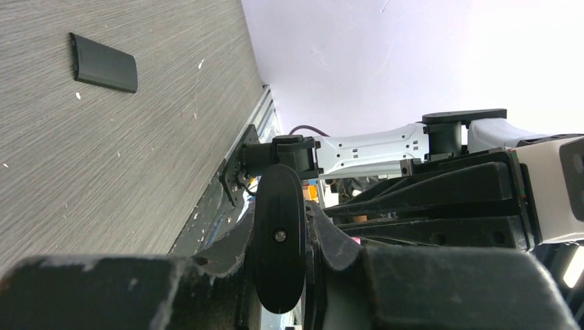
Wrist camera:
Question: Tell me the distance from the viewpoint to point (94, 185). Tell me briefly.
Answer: I'd say 255 millimetres.

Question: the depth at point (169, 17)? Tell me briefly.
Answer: Roughly 384 millimetres from the viewpoint.

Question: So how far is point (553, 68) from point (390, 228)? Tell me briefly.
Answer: That's roughly 785 millimetres.

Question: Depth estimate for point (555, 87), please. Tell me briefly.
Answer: Point (555, 87) sits about 717 millimetres away.

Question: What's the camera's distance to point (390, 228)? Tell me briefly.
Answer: 202 millimetres.

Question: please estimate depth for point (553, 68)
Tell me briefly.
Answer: Point (553, 68) sits about 693 millimetres away.

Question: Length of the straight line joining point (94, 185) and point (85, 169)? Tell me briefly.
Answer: Roughly 16 millimetres in a straight line.

